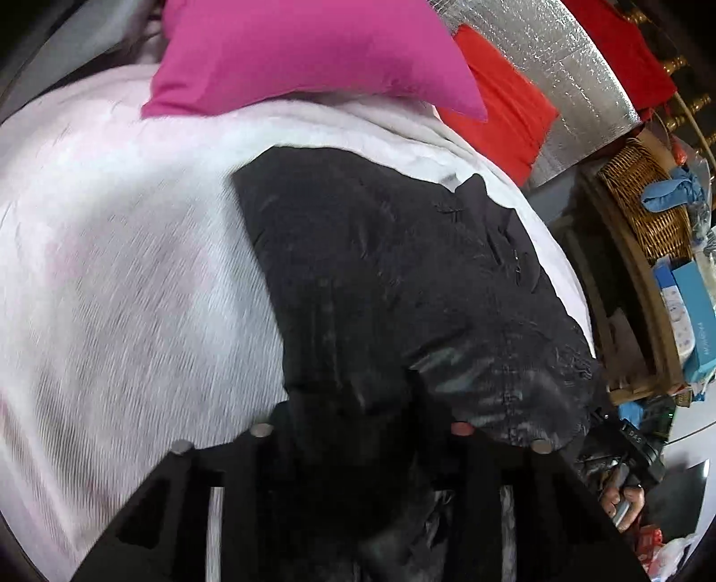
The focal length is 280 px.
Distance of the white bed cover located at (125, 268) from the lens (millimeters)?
88 millimeters
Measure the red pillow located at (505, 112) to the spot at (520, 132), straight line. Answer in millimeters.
69 millimeters
